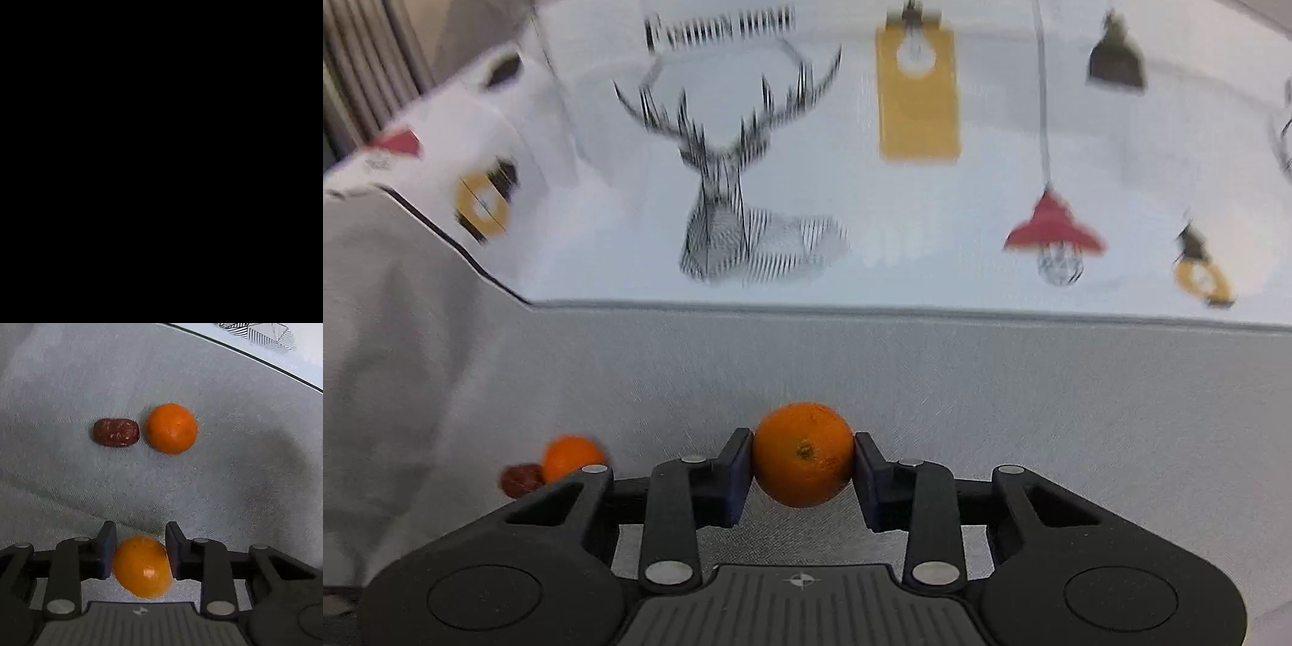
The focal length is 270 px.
<question>At what distance from the camera does the tangerine at pixel (171, 427) appear, in m?</question>
<answer>about 0.187 meters</answer>
<question>Tell me the depth offset from the small smooth orange fruit at pixel (142, 567) to the grey cloth at pixel (4, 400). I need it in m.</question>
<answer>about 0.060 meters</answer>
<question>From where the camera sits, does the spot at (192, 375) lie nearer than the spot at (57, 397)?</question>
<answer>nope</answer>
<question>From where this photo was taken, how far away is the spot at (164, 360), in m?</question>
<answer>about 0.236 meters</answer>
<question>Let me know the depth of the red date at pixel (116, 432). I need it in m.</question>
<answer>about 0.188 meters</answer>
<question>What distance is the spot at (163, 416) from the camera at, in m?</question>
<answer>about 0.187 meters</answer>
